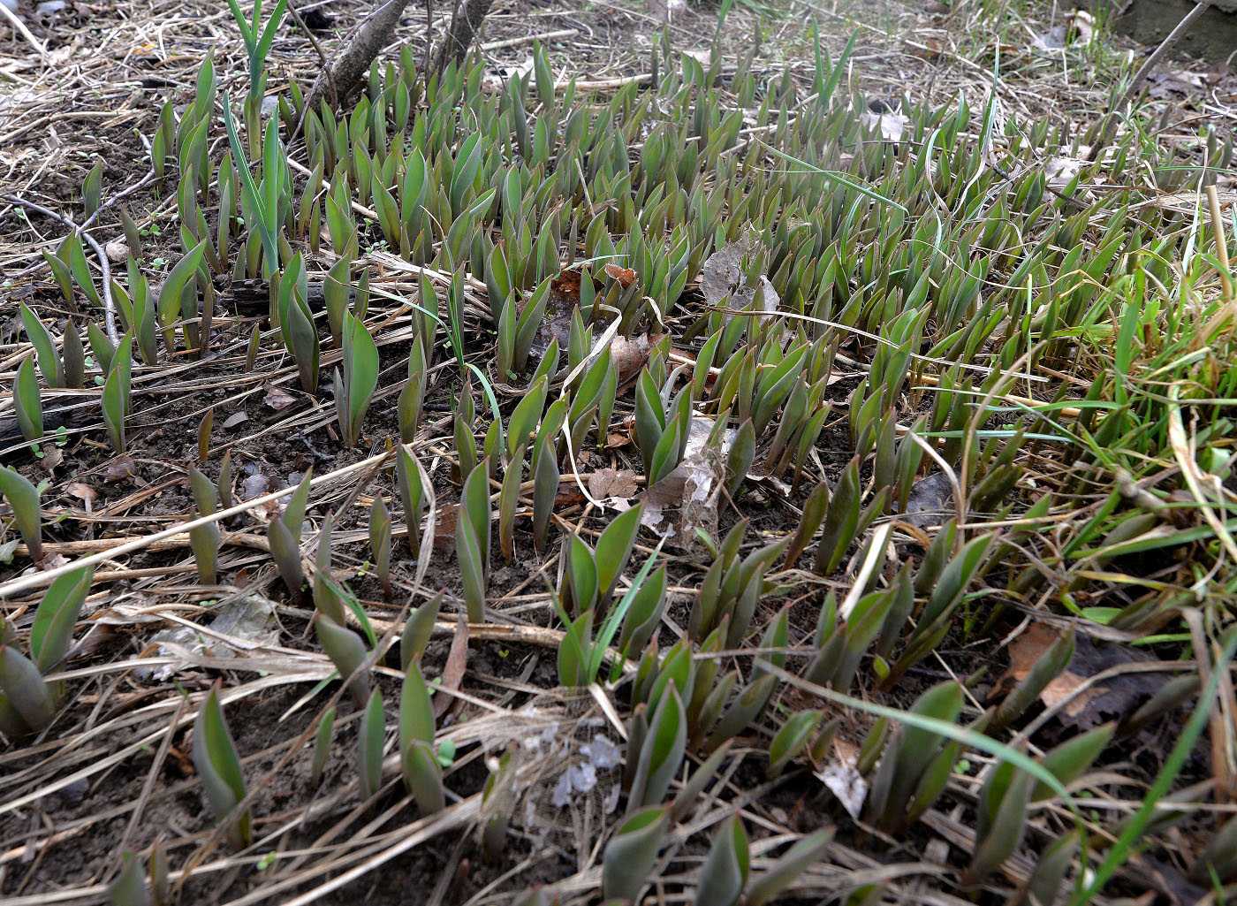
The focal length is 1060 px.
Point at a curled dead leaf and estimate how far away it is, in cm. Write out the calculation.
Position in the image: (1079, 676)
Edges: (1010, 661), (1154, 692)
Apparent size = √((1154 - 1010)² + (692 - 661)²) = 147 px
True size ≈ 6.4 cm
Depth = focal length × true size / apparent size = 1060 × 6.4 / 147 = 46.1 cm
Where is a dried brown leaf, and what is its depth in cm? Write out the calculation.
Position in the image: (453, 670)
Edges: (439, 717), (463, 614)
Apparent size = √((463 - 439)² + (717 - 614)²) = 106 px
True size ≈ 4.6 cm
Depth = focal length × true size / apparent size = 1060 × 4.6 / 106 = 46.0 cm
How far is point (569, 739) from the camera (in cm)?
43.6
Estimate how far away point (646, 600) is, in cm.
45.4
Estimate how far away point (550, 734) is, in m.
0.44
